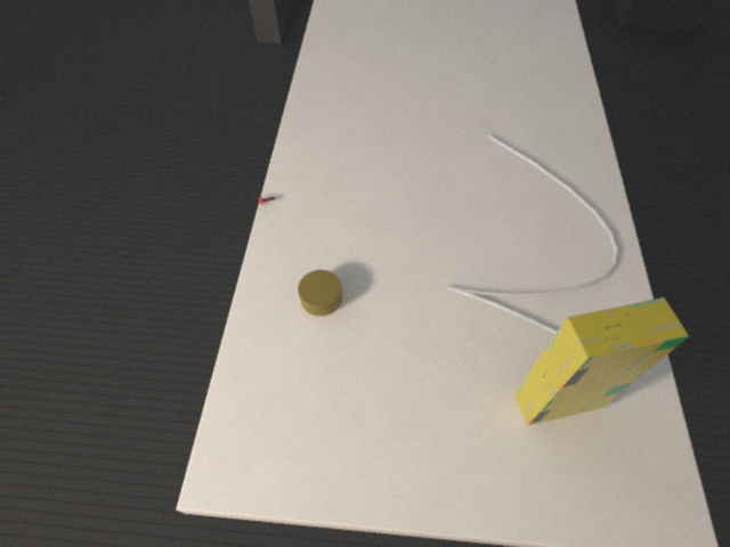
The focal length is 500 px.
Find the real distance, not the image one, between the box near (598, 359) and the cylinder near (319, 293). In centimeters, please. Approx. 32 centimetres
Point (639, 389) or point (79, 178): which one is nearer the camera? Point (639, 389)
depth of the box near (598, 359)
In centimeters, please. Approx. 40 centimetres
